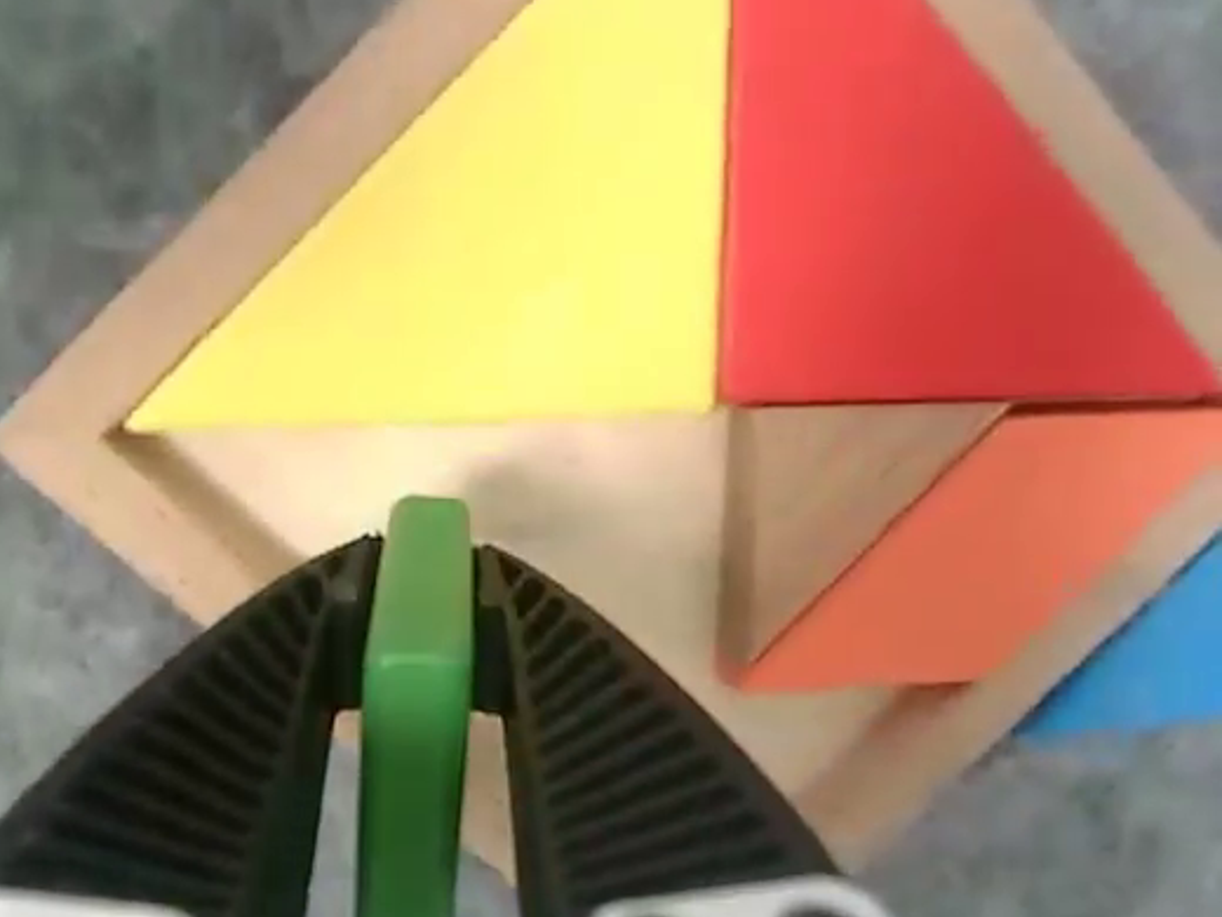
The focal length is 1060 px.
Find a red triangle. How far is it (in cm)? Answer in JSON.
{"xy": [917, 257], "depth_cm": 12.6}
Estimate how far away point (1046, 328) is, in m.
0.130
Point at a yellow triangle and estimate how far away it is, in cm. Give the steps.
Location: (513, 269)
Endpoints: (417, 120), (711, 404)
Apparent span = √((711 − 417)² + (404 − 120)²) = 409 px
True span ≈ 4.8 cm
Distance from the camera = focal length × true span ÷ apparent span = 1060 × 4.8 ÷ 409 = 12.4 cm
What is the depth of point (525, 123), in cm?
11.9
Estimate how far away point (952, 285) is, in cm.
12.7
